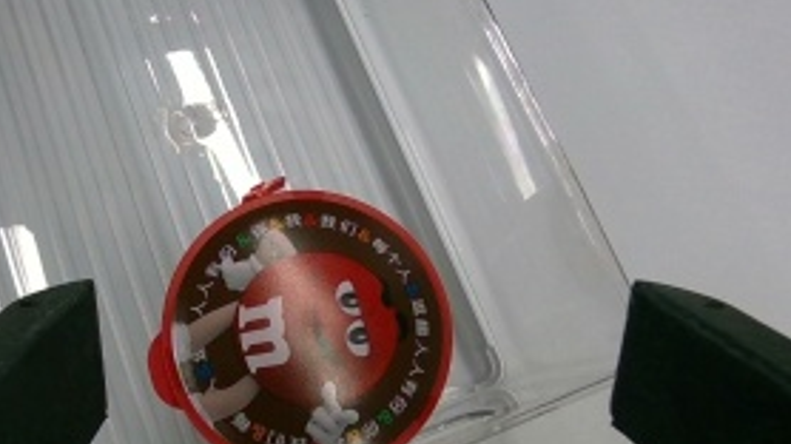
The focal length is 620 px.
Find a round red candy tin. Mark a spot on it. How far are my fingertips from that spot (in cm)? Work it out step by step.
Where the fingertips would meet: at (355, 305), depth ≈ 11.2 cm
Round red candy tin: at (305, 340), depth ≈ 13.2 cm
Forward = object depth - fingertip depth = 13.2 - 11.2 = 2.0 cm
Right of the fingertips ≈ -0.9 cm
Down from the fingertips ≈ 0.8 cm
Distance = sqrt(forward^2 + right^2 + down^2) = sqrt(2.0^2 + (-0.9)^2 + 0.8^2) = 2.3 cm
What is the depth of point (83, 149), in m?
0.219
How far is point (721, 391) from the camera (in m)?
0.077
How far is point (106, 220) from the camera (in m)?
0.213
